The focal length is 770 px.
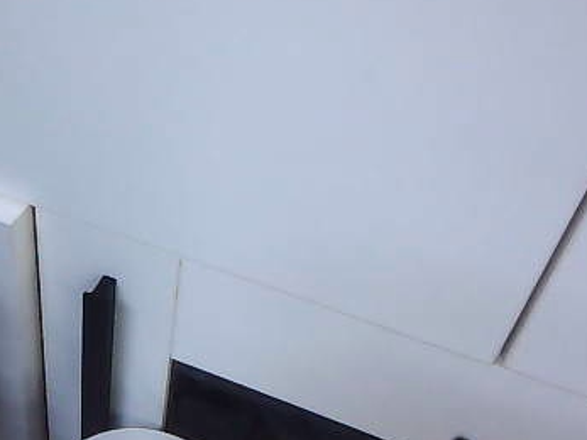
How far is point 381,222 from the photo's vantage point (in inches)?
10.77

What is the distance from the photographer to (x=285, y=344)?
33.2 cm

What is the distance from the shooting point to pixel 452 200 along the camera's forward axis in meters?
0.258

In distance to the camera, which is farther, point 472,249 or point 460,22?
point 472,249

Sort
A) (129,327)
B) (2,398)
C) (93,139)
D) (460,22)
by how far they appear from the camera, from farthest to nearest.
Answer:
(2,398) → (129,327) → (93,139) → (460,22)

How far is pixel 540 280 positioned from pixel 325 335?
0.090 metres

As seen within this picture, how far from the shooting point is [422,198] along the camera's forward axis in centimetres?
26.1

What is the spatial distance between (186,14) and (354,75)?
0.057 metres

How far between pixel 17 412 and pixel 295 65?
0.958 feet

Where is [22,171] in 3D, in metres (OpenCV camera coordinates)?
(-0.111, -0.019, 0.308)

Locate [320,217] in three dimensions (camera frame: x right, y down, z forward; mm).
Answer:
(10, -1, 280)

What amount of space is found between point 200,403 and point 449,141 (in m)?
0.199

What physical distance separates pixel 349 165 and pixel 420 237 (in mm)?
37

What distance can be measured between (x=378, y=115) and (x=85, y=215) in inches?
5.37

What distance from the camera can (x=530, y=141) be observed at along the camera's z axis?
0.776 ft

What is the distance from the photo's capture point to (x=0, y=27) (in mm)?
262

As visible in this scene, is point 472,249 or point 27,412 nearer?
point 472,249

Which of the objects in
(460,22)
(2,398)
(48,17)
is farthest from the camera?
(2,398)

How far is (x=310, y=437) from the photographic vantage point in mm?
372

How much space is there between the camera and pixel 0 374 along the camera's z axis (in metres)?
0.412

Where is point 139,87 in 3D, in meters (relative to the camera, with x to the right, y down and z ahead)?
(-0.054, -0.046, 0.263)

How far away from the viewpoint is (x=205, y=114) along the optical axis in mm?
263

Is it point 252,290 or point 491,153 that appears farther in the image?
point 252,290
